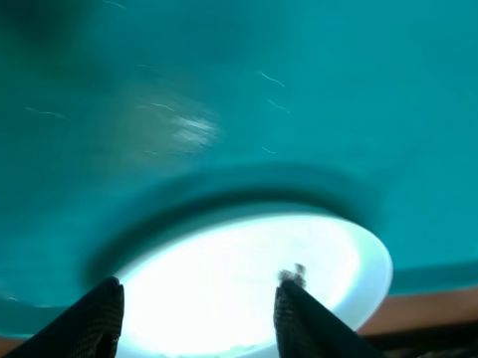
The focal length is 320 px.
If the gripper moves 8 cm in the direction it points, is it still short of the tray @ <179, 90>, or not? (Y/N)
N.

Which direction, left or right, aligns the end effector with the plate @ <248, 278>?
Right.

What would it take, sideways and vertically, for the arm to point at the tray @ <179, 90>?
Left by 0.6 cm, up by 5.0 cm.

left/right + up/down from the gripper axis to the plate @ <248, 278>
Right by 3.1 cm, down by 7.1 cm.

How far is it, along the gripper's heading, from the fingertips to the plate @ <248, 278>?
8.3 cm.

